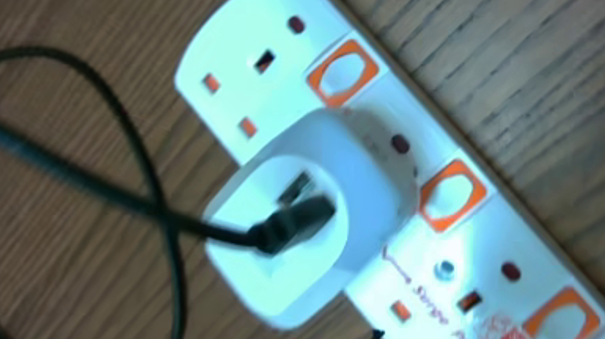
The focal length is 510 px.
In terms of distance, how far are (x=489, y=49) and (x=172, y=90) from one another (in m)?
0.139

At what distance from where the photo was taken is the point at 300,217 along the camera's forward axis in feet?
0.444

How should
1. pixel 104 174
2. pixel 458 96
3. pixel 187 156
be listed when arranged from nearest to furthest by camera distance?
pixel 458 96
pixel 187 156
pixel 104 174

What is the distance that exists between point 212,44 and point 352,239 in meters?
0.095

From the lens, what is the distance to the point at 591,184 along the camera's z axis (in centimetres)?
16.1

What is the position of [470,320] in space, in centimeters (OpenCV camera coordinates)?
(5.6, 5.0, 16.2)

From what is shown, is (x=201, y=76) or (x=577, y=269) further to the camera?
(x=201, y=76)

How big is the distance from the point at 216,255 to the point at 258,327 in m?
0.077

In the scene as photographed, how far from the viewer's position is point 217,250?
171 mm

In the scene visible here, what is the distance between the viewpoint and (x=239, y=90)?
7.52 inches

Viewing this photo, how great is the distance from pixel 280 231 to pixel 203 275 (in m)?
0.125

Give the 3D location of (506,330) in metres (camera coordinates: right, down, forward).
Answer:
(0.066, 0.052, 0.156)

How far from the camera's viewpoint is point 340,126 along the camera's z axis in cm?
14.5

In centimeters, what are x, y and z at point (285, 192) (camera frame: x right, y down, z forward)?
(-0.5, 0.7, 14.9)

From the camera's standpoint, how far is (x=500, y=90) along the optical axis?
0.564 feet

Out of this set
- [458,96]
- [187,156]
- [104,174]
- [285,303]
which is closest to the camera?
[285,303]

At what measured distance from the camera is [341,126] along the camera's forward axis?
0.475ft

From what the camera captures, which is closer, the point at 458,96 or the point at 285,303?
the point at 285,303

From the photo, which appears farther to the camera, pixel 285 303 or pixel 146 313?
pixel 146 313

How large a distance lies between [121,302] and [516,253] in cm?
20.4

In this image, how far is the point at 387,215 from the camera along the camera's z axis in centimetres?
14.1

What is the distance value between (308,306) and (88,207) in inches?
6.31

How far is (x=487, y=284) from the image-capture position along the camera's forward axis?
0.158 m
